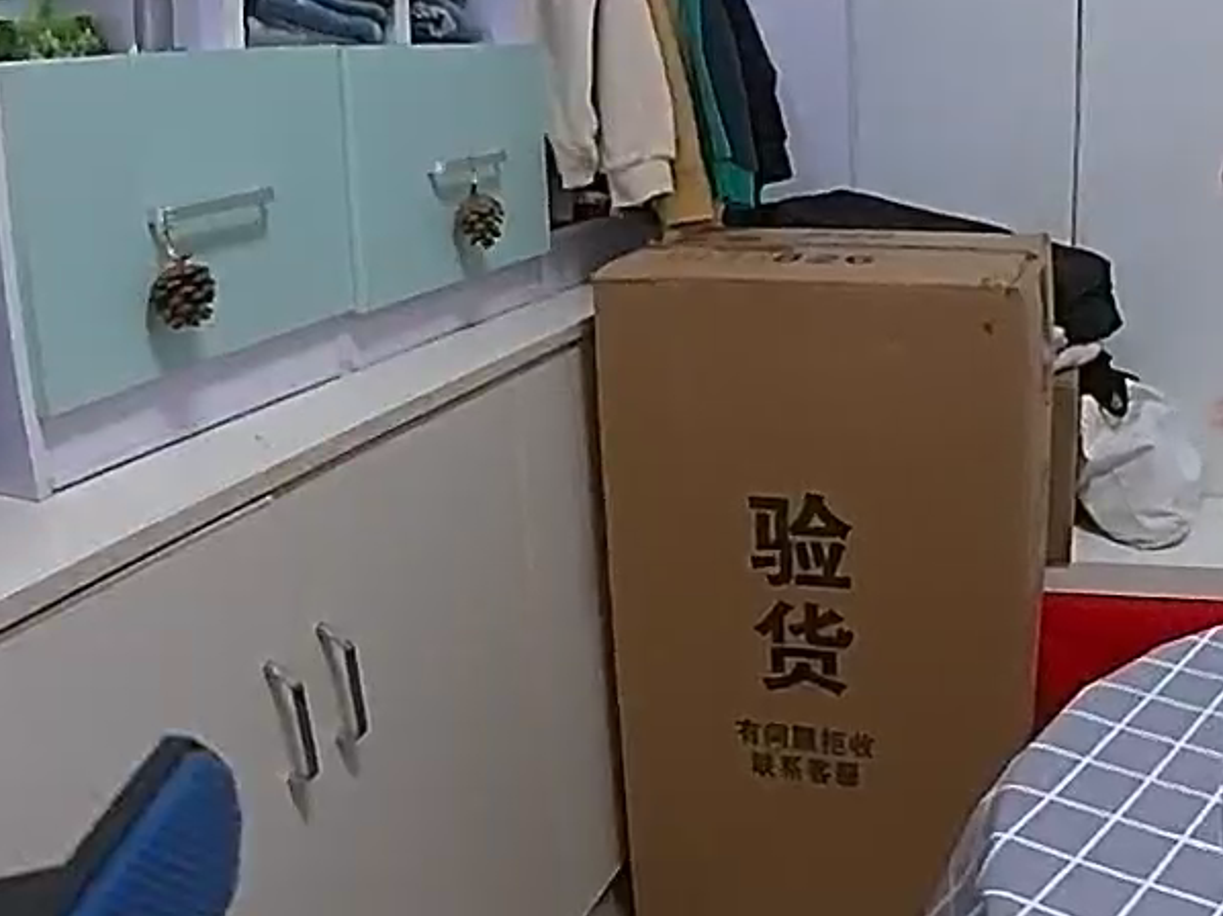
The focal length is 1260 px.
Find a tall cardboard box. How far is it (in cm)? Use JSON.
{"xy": [823, 416], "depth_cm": 123.3}
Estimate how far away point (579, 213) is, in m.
1.474
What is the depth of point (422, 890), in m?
1.050
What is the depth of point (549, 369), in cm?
125.2
